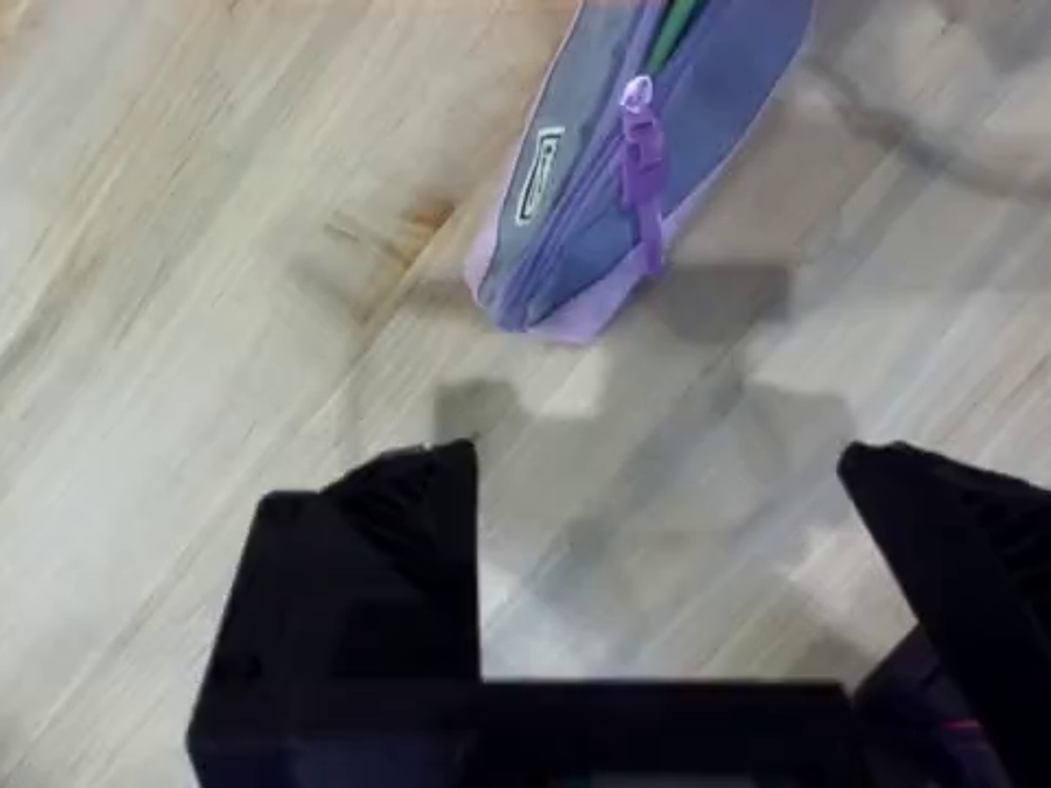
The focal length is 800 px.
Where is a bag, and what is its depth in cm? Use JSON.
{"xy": [633, 132], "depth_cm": 27.3}
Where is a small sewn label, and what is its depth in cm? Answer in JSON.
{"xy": [546, 141], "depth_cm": 30.9}
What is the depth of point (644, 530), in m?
0.380
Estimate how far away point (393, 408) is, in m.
0.388
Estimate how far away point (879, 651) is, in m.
0.372
